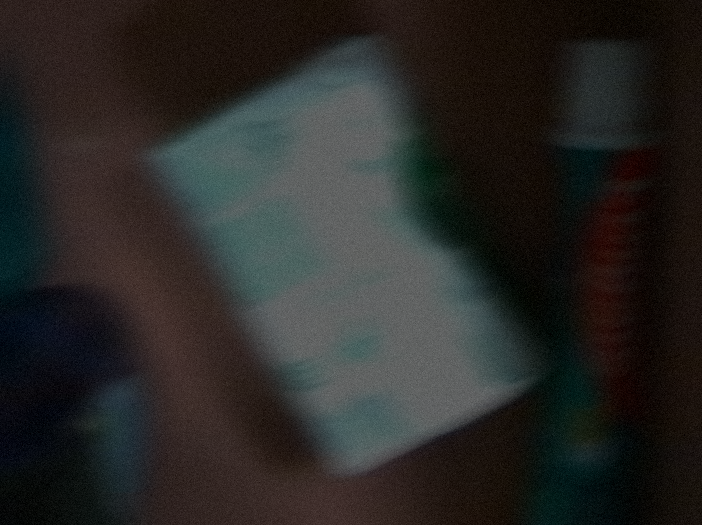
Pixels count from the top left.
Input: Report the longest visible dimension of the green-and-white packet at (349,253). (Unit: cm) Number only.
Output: 8.3
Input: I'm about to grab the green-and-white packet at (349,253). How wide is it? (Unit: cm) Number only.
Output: 4.5
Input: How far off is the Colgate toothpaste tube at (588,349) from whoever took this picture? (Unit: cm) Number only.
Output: 19.3
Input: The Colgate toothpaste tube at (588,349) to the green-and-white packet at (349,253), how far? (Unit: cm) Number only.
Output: 6.1
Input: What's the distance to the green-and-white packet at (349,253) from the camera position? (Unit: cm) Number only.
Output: 17.5
